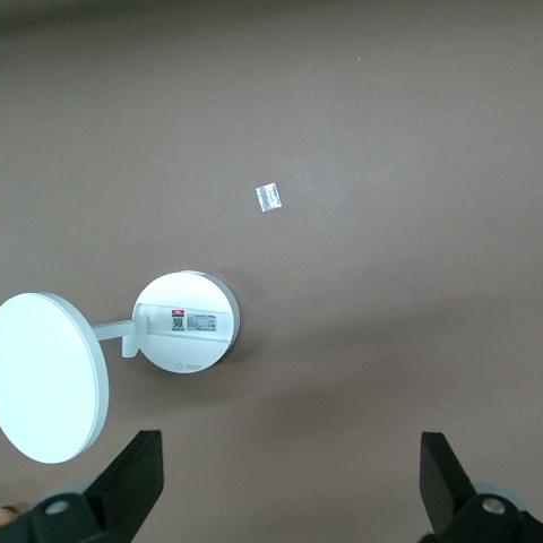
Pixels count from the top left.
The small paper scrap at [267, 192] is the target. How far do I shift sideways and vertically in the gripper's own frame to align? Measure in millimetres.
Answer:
Left 54 mm, up 130 mm.
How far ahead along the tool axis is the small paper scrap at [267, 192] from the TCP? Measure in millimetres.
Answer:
375 mm.
